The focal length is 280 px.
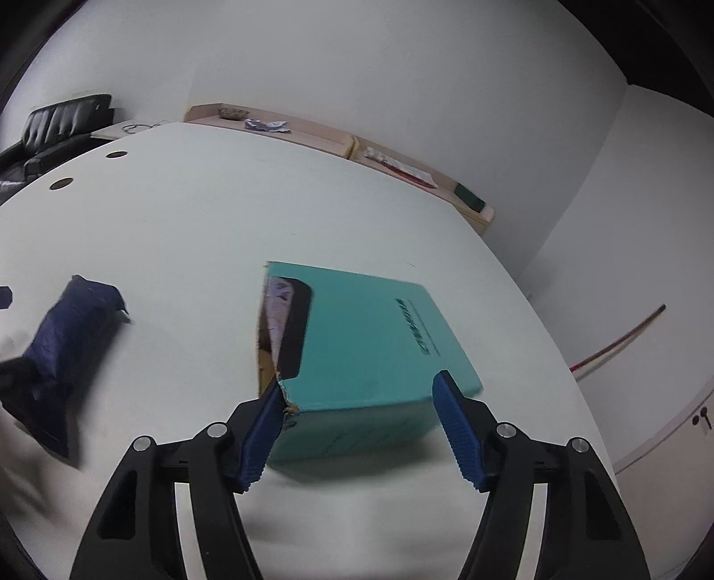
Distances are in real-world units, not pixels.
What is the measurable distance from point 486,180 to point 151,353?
178.5cm

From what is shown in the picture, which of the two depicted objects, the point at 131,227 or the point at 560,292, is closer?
the point at 131,227

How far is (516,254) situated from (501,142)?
0.847m

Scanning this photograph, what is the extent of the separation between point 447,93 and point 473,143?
33.8 centimetres

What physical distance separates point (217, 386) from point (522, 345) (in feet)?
1.254

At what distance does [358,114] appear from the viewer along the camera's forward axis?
1172mm

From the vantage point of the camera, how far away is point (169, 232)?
0.770 ft

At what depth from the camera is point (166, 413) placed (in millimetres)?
119

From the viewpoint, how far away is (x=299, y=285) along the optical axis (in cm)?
12.3

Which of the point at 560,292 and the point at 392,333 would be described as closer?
the point at 392,333

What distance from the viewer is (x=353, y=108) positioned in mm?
1148

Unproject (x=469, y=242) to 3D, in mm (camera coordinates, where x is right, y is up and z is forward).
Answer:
(275, 162, 635)

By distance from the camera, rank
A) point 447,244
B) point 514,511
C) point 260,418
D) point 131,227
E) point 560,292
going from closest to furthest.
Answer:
1. point 514,511
2. point 260,418
3. point 131,227
4. point 447,244
5. point 560,292

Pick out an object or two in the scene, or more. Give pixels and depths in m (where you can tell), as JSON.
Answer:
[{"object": "dark blue packet", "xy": [67, 339]}, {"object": "teal cardboard box", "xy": [371, 339], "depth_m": 0.114}]

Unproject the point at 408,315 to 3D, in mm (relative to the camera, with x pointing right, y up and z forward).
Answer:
(25, -4, 136)

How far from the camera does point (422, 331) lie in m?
0.132

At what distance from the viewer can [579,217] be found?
4.640 feet

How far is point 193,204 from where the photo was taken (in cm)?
29.1
